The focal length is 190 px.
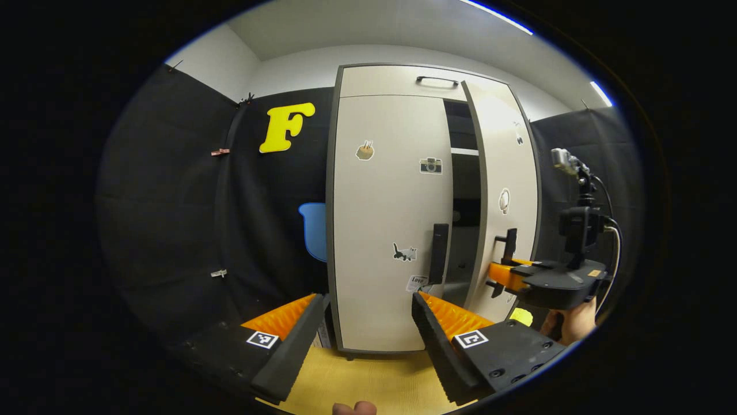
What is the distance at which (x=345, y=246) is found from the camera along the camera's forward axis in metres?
0.396

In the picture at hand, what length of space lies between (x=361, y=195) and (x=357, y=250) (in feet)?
0.448

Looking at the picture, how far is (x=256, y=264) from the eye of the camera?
81.3 cm

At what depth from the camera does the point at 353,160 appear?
15.12 inches

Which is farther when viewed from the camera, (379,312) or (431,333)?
(379,312)

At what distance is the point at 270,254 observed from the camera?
2.703 feet

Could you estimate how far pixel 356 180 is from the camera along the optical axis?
15.17 inches

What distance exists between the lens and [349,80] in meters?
0.380

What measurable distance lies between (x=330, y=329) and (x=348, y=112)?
0.783 m

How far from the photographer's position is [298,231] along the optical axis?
2.743 ft

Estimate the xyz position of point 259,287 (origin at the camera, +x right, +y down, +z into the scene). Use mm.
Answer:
(-602, 485, 819)

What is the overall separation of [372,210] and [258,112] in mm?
958

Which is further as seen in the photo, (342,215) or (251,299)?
(251,299)

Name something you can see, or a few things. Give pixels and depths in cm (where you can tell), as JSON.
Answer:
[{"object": "cabinet", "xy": [397, 80], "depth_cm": 36.8}, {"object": "handle", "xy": [509, 248]}, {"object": "open door", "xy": [501, 190]}]

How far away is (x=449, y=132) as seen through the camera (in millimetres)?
364

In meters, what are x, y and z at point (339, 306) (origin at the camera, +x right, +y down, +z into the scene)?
(-0.071, 0.277, 0.409)

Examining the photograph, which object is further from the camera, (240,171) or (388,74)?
(240,171)

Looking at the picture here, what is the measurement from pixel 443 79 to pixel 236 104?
3.584 feet
